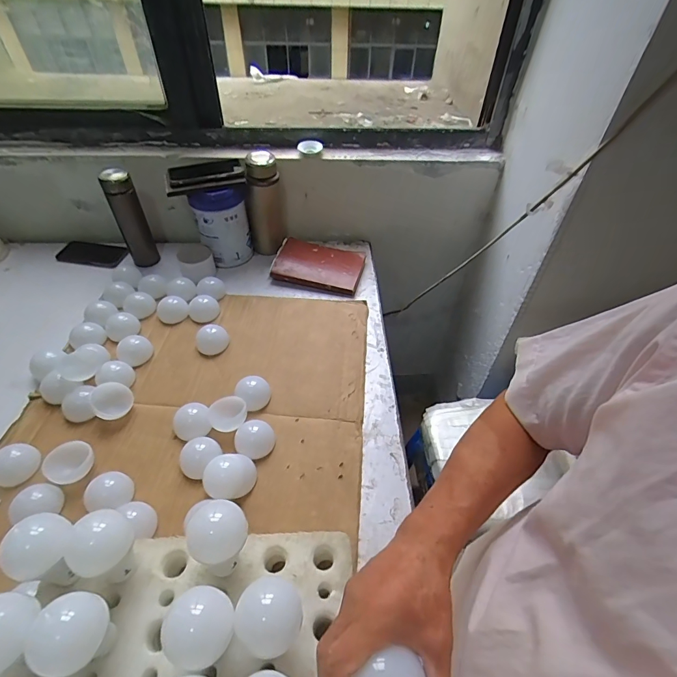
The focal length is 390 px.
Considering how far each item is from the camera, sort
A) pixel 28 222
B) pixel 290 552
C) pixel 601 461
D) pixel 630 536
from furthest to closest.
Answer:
pixel 28 222 → pixel 290 552 → pixel 601 461 → pixel 630 536

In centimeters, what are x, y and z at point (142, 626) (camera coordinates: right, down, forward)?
(-21.8, 32.0, 43.7)

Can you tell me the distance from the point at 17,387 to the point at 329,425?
595mm

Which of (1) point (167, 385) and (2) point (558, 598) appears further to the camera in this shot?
(1) point (167, 385)

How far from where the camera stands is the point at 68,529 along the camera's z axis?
0.44 metres

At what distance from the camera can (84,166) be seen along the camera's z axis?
0.94 m

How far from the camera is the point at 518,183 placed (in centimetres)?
102.4

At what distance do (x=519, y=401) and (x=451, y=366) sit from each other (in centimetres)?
93.6

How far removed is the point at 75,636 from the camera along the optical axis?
372 millimetres

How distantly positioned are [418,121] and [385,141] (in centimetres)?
25.1

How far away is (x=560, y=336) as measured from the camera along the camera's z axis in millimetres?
395

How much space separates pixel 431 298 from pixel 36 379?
1017mm

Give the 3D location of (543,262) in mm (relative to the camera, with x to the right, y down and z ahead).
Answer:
(420, -157, 809)

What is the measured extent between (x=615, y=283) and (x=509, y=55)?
1.858ft

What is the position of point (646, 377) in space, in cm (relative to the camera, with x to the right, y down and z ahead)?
(20.1, 2.5, 25.7)

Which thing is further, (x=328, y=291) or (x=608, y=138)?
(x=328, y=291)

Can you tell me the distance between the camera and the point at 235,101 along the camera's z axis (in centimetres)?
122.1

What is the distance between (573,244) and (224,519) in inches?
31.55

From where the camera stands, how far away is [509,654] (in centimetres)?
29.2

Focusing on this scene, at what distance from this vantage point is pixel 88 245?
3.364 feet

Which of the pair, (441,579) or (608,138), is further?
(608,138)

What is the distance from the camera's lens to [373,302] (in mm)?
918

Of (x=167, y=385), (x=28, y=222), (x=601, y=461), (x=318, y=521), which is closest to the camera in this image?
(x=601, y=461)
